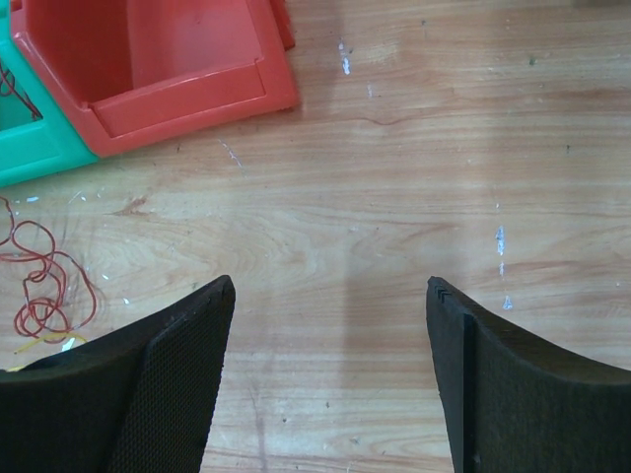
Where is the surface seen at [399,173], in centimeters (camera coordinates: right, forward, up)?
(4.7, 23.2, 3.5)

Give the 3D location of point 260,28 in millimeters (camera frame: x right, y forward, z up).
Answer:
(-25, 202, 99)

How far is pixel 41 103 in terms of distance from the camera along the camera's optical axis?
0.743ft

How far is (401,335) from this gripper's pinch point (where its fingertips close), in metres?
0.083

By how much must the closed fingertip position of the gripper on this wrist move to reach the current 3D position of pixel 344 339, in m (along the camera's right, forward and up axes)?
(0.010, 0.073, -0.035)

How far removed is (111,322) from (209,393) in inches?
6.20

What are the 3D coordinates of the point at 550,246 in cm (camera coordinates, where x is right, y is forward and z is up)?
(11.9, 20.5, -0.5)

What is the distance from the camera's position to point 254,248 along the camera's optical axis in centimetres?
24.4

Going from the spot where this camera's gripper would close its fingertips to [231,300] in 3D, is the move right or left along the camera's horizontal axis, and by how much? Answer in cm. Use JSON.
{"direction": "left", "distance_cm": 3.4}

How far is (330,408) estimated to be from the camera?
0.713ft

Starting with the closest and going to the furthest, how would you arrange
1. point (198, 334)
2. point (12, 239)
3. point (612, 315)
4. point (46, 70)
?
point (198, 334) → point (612, 315) → point (46, 70) → point (12, 239)

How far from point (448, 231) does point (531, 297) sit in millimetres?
53

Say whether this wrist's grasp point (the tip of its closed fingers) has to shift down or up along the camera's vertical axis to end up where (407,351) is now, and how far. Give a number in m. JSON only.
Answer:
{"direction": "down", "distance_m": 0.040}

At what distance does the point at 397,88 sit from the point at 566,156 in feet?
0.325

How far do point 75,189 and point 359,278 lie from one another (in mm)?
192

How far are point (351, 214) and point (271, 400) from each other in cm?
10.8

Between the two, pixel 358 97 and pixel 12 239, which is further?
pixel 12 239

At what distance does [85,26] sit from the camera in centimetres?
24.8

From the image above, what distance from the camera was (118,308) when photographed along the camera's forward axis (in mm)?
257

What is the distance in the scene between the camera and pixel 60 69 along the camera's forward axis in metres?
0.219

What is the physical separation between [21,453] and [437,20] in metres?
0.266

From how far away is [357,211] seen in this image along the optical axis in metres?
0.233

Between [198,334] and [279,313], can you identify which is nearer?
[198,334]

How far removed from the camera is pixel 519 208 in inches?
8.37

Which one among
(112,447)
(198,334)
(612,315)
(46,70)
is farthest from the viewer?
(46,70)

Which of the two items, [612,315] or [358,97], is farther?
[358,97]

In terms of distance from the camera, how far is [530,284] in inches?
8.05
